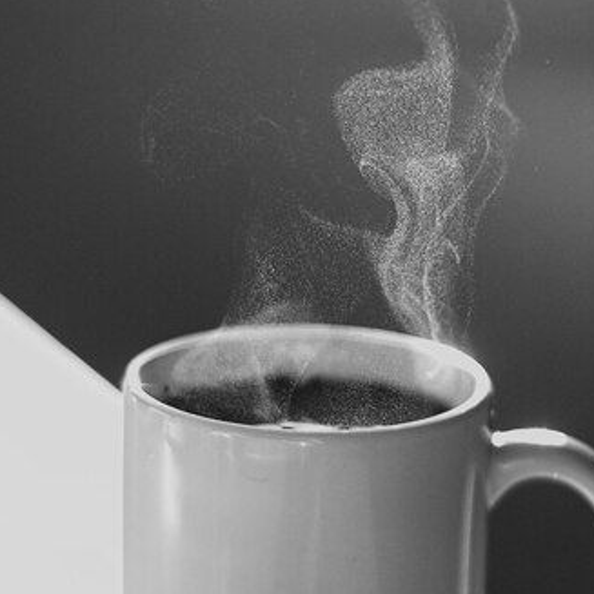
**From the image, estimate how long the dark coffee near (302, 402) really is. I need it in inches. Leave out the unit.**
2.7

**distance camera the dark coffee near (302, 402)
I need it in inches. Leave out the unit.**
23.0

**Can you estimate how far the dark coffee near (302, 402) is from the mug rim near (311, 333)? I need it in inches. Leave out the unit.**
0.7

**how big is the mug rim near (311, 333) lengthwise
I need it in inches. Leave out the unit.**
3.2

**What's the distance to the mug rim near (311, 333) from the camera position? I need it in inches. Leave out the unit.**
23.3

